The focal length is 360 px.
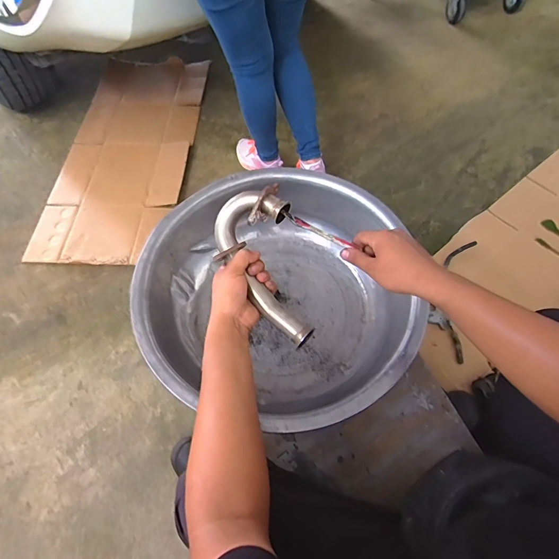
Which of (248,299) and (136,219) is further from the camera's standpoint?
(136,219)

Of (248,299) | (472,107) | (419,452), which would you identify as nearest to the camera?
(248,299)

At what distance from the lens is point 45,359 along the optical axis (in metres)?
1.07

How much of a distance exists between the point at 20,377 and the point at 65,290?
291mm

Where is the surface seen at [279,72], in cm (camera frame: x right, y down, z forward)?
(0.1, -63.9, 111.4)

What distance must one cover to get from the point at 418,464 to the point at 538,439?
186 mm

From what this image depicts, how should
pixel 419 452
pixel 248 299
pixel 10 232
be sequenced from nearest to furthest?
pixel 248 299, pixel 419 452, pixel 10 232

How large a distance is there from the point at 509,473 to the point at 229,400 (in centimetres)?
34.8

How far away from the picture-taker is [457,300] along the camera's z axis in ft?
1.41

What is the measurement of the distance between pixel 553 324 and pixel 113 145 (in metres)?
1.56

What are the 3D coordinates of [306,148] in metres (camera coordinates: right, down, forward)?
(0.091, -0.445, 1.221)

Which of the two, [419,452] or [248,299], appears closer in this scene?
[248,299]

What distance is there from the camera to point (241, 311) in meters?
0.50

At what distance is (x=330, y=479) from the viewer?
61.5 centimetres

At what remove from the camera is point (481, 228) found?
50.70 inches

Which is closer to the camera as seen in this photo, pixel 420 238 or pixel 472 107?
pixel 420 238

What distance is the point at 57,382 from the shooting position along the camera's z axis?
40.70 inches

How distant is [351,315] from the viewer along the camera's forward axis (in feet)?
2.48

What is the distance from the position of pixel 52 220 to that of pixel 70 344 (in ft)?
1.65

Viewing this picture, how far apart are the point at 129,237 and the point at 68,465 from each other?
0.73 meters

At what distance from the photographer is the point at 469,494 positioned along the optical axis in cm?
42.5

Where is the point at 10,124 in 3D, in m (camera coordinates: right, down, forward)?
(-1.147, -0.660, 1.537)

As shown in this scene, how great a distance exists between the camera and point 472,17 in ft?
6.87
